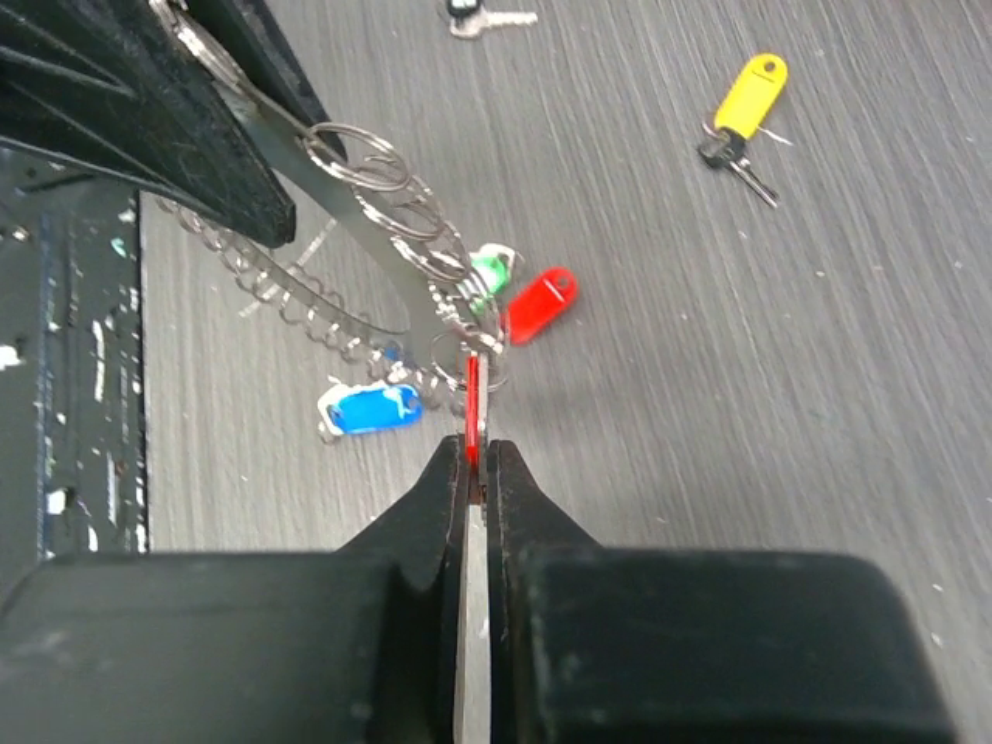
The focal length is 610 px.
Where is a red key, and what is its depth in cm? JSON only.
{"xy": [540, 303], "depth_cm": 31.4}
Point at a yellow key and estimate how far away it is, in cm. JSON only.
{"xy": [747, 86], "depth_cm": 32.1}
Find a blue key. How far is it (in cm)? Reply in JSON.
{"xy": [369, 408], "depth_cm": 31.9}
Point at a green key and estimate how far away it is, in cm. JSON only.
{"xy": [493, 267], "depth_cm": 32.7}
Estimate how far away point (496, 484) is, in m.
0.12
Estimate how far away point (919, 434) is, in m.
0.28
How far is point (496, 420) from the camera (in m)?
0.31
